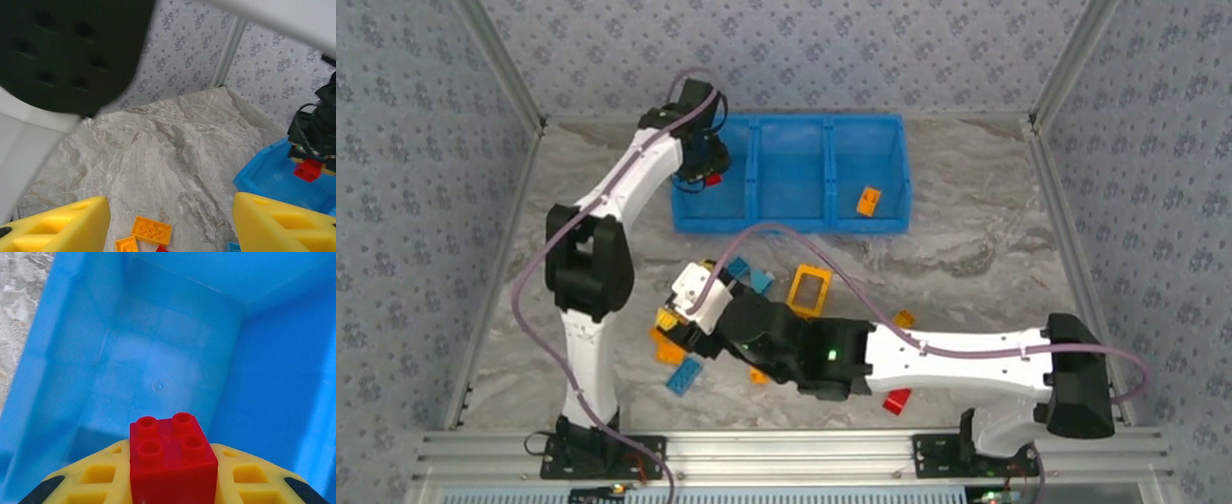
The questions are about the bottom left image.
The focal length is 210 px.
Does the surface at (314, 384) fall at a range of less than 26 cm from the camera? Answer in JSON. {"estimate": true}
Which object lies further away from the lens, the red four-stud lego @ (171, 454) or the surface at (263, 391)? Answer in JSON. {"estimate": "surface at (263, 391)"}
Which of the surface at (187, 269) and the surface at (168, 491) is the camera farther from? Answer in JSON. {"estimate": "surface at (187, 269)"}
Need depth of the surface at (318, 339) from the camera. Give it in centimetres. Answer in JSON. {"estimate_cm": 12.4}
